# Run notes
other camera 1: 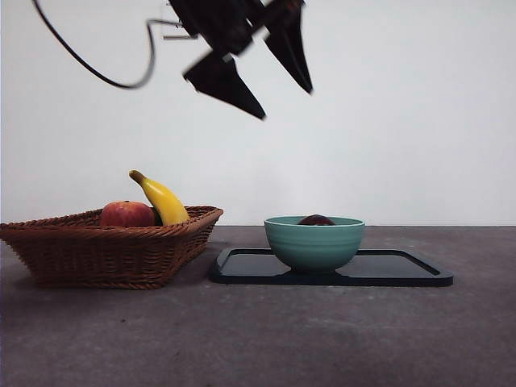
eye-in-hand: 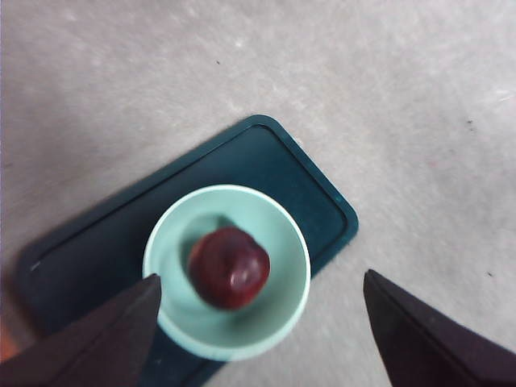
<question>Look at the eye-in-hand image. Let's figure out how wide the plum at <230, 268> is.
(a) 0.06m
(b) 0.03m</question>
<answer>(a) 0.06m</answer>
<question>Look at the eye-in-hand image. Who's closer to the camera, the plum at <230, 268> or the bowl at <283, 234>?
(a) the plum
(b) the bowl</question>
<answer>(a) the plum</answer>
